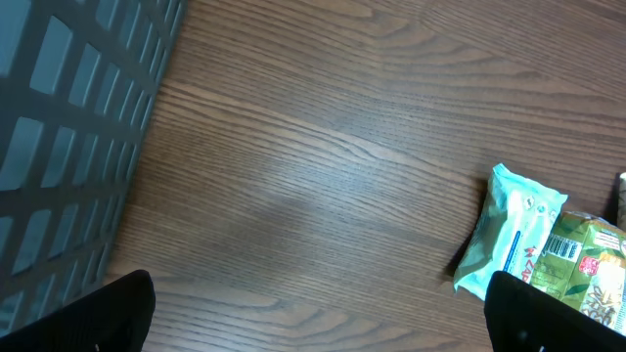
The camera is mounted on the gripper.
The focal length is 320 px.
Left or right: where is the green packet at (579, 274) relative to the jaws?
Answer:
right
How much space is there between your fingertips and the teal packet at (522, 204)? No need to be exact.
Answer:
0.27 meters
Distance from the jaw tips to the green packet at (579, 274) along the approach axis? No need to be exact.
Answer:
0.15 meters
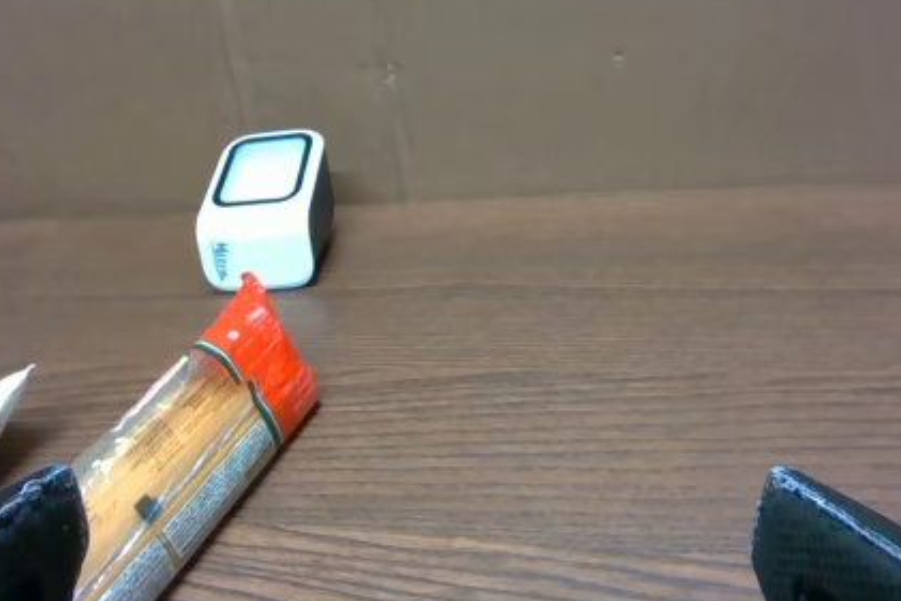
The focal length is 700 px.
Left or right: where is the long packet at (168, 469) relative to the jaws?
Answer:
left
Distance from the jaw tips to the long packet at (168, 469) along the approach axis? No need to be exact.
Answer:
0.16 meters
